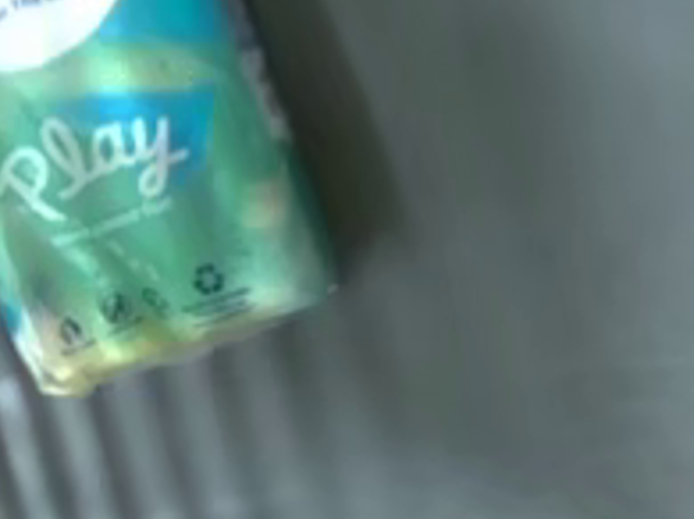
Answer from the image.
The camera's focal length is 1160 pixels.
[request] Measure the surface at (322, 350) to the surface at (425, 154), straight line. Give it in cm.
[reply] 3.8 cm
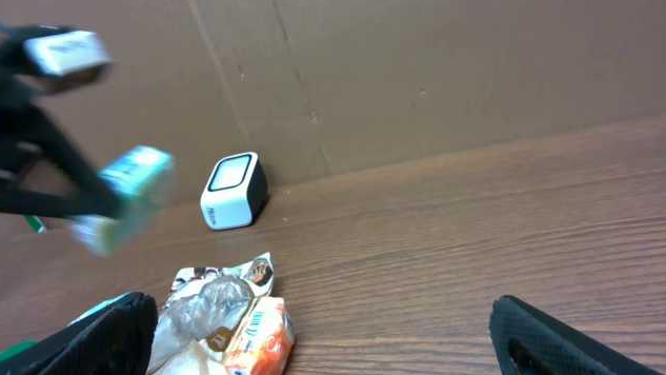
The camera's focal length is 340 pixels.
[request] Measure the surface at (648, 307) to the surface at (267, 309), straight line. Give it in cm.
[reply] 30.4 cm
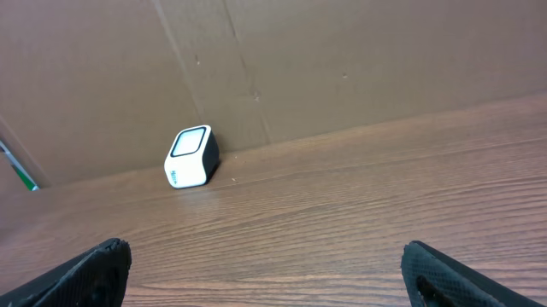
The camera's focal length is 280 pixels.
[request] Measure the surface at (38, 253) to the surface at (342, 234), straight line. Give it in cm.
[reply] 55.6 cm
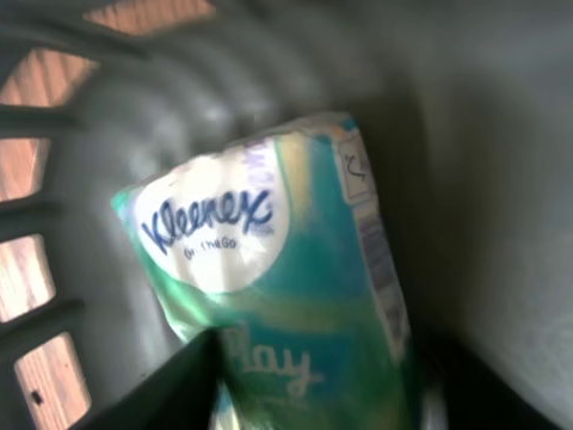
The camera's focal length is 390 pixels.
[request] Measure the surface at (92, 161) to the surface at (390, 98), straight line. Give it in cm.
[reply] 7.6 cm
